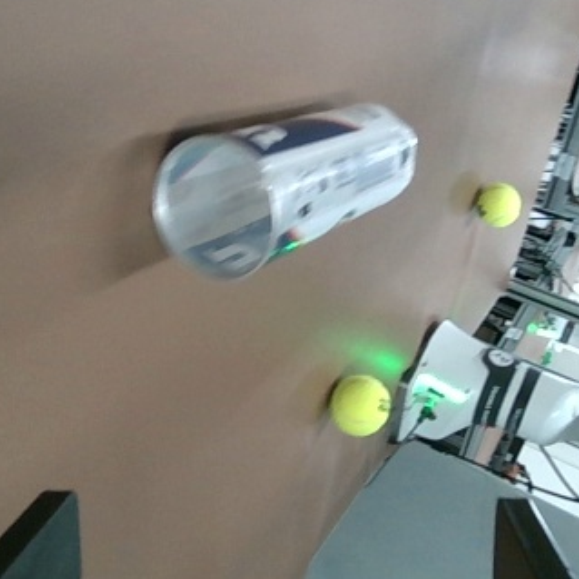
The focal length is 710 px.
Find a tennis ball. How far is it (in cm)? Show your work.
Location: (498, 200)
Opposite edges: (476, 205), (521, 205)
Span in the image = 521 - 476 = 45 px
Real span ≈ 6.9 cm
Depth = focal length × real span / span in the image = 710 × 6.9 / 45 = 108.9 cm
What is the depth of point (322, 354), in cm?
70.4
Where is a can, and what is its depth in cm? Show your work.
Location: (227, 182)
Opposite edges: (274, 124), (298, 246)
Span in the image = √((298 - 274)² + (246 - 124)²) = 124 px
Real span ≈ 6.8 cm
Depth = focal length × real span / span in the image = 710 × 6.8 / 124 = 38.9 cm
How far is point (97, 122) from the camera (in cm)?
31.6
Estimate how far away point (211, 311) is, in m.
0.470
